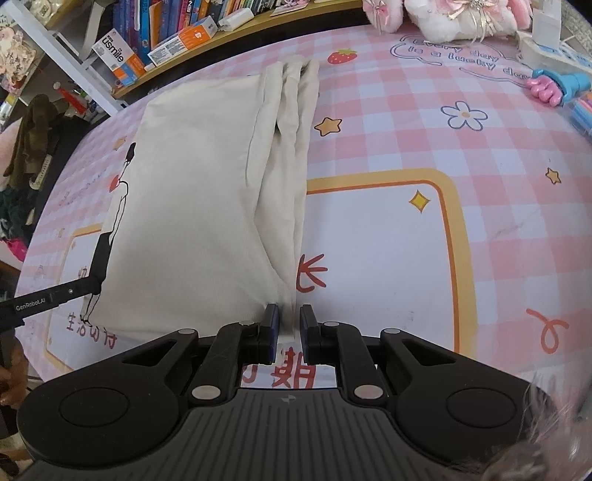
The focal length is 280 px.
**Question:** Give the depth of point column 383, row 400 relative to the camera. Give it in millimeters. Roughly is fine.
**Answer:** Its depth is about 53 mm.

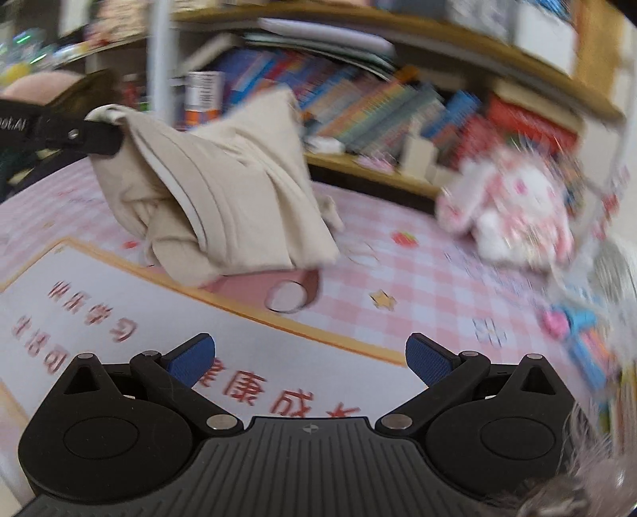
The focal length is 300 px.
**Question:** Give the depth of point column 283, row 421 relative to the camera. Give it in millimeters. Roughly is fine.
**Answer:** Its depth is about 55 mm.

